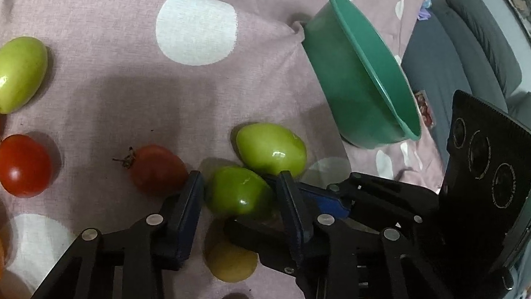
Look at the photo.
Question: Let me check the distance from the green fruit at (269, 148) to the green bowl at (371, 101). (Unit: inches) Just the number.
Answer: 4.2

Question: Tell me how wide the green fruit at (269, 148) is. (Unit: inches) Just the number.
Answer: 1.3

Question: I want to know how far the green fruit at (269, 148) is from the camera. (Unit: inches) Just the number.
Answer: 5.4

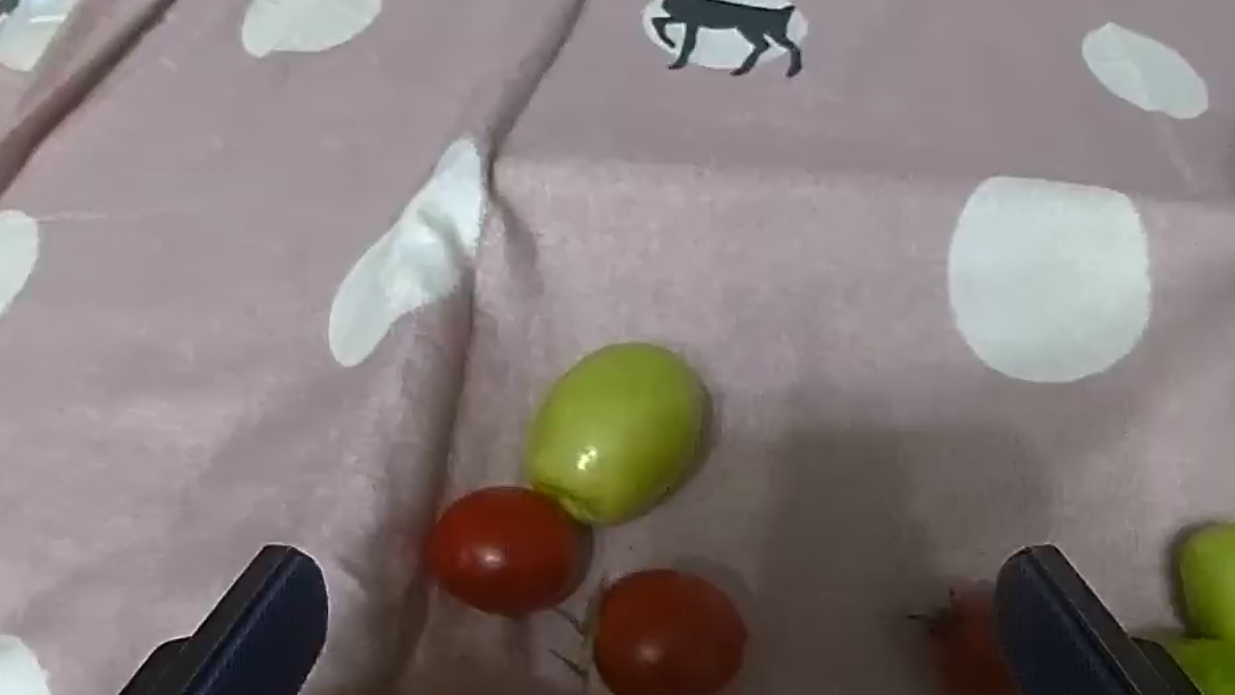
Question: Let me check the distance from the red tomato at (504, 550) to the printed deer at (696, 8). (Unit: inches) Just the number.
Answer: 10.0

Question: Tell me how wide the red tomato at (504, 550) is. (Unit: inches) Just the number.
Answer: 1.3

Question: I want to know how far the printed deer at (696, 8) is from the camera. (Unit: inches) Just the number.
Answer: 13.3

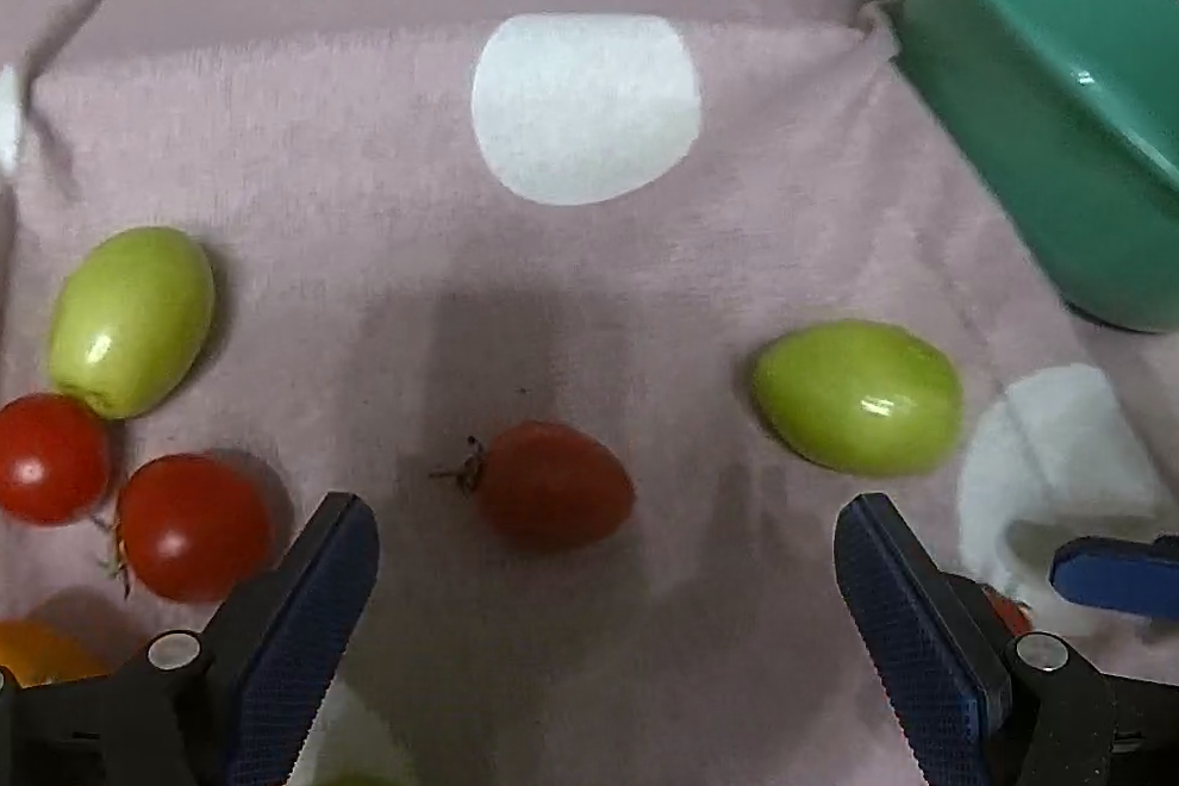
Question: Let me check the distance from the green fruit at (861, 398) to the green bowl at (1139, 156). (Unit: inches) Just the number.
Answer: 4.2

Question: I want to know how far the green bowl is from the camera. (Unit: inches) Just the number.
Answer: 6.1

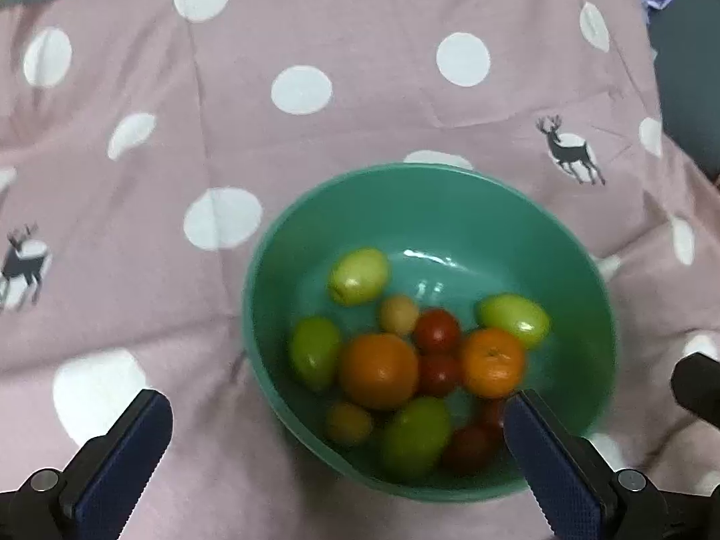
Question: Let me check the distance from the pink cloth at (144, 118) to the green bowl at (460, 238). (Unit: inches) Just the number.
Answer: 14.3

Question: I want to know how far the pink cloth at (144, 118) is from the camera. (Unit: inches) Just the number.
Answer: 16.0

